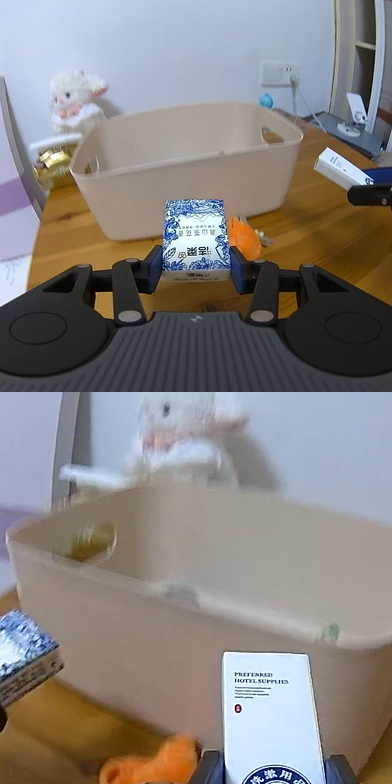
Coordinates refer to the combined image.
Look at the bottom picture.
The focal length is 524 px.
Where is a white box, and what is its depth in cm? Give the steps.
Location: (273, 734)
Opposite edges: (223, 734), (319, 734)
Apparent size = 319 − 223 = 96 px
Actual size ≈ 2.8 cm
Distance = focal length × actual size ÷ apparent size = 524 × 2.8 ÷ 96 = 15.3 cm
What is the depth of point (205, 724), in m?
0.319
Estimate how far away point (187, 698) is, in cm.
31.1
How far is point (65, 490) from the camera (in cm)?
75.8
